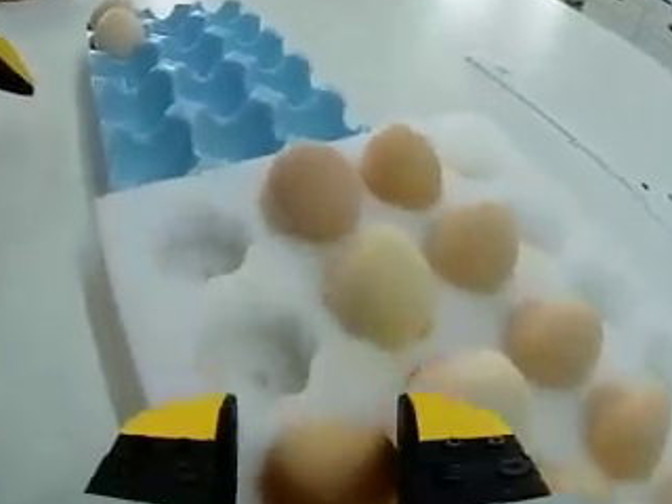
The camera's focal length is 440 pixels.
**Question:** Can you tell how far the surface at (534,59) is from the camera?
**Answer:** 46.6 cm

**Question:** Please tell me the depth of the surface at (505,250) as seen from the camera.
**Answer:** 16.9 cm

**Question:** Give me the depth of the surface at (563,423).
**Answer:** 13.6 cm

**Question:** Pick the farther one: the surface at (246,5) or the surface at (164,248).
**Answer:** The surface at (246,5)

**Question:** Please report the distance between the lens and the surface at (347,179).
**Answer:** 17.6 cm

